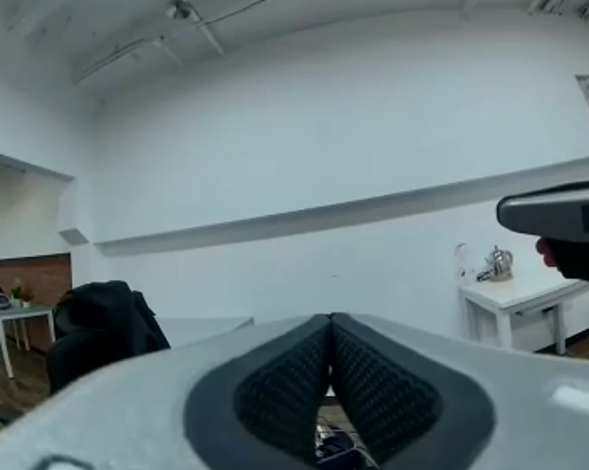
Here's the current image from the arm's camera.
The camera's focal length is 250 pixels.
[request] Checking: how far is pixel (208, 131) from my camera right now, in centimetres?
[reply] Looks like 199.8cm.
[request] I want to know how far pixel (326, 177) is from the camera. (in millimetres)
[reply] Depth: 1725mm.
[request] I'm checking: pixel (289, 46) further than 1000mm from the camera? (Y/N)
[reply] Y
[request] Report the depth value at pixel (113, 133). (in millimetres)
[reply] About 2343mm from the camera.
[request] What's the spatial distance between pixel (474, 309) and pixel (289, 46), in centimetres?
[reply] ~259.2cm
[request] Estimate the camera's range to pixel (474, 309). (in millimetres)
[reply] That's 1541mm.
